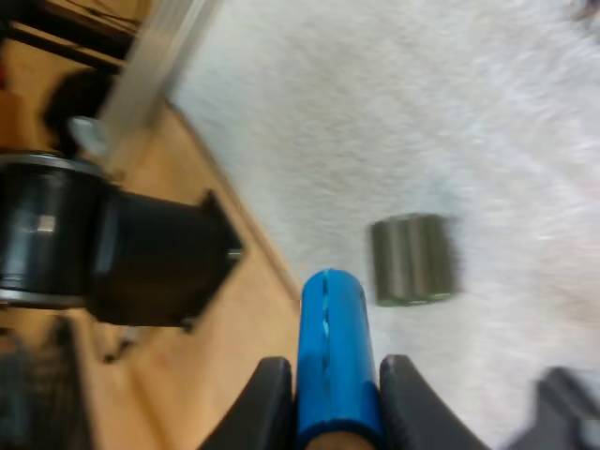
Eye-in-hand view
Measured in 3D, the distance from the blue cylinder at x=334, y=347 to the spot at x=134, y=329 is 40 centimeters.
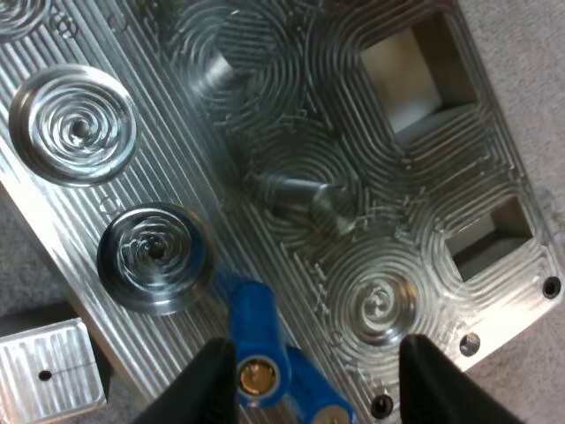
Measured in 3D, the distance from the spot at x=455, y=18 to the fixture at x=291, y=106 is 8 centimeters.
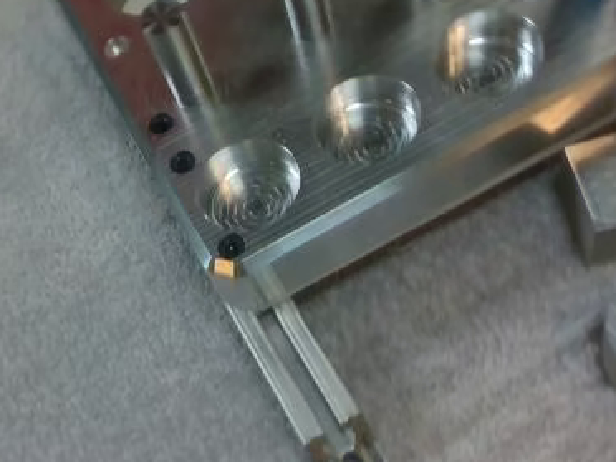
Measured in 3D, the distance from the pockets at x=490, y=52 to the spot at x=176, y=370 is 18 centimeters.
